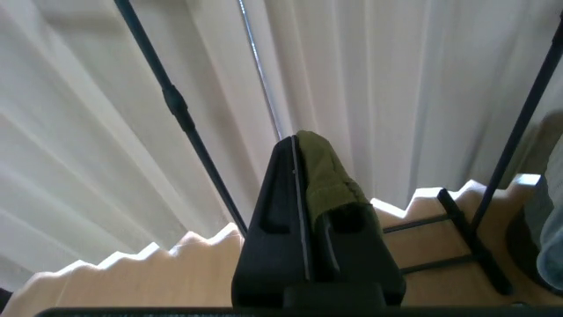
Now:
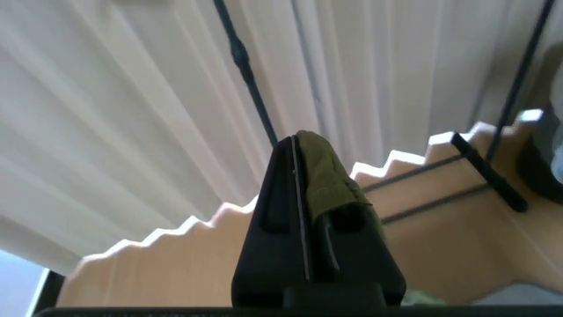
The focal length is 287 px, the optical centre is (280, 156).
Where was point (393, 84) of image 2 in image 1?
[374, 136]
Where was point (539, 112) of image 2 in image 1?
[538, 177]
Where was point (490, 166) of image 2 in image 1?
[476, 234]
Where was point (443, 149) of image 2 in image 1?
[428, 205]
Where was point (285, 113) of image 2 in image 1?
[253, 153]
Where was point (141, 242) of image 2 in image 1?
[97, 264]
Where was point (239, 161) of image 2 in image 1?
[204, 195]
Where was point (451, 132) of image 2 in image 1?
[439, 187]
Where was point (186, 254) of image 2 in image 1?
[142, 283]
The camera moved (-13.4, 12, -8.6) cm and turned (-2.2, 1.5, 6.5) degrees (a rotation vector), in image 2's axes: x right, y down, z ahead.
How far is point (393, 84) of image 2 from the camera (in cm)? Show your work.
Match in image 1: (374, 136)
Lens distortion: small
With the camera's turn undone = (374, 136) rotated by (2.2, -1.5, -6.5) degrees = (363, 115)
Shift in y = 115 - 84 = 31 px
Pixels from centre = 115 - 156 = -41 px
Depth = (focal length * move down - pixels from centre * move ahead) / shift = (287 * 12 - (-41) * (-8.6)) / 31 = (3444 - 352.6) / 31 = 3091.4 / 31 = 99.7 cm
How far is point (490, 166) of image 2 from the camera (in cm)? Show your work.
Match in image 1: (476, 234)
Lens distortion: small
With the camera's turn undone = (476, 234) rotated by (2.2, -1.5, -6.5) degrees = (470, 199)
Shift in y = 199 - 166 = 33 px
Pixels from centre = 199 - 156 = 43 px
Depth = (focal length * move down - pixels from centre * move ahead) / shift = (287 * 12 - 43 * (-8.6)) / 33 = (3444 - (-369.8)) / 33 = 3813.8 / 33 = 115.6 cm
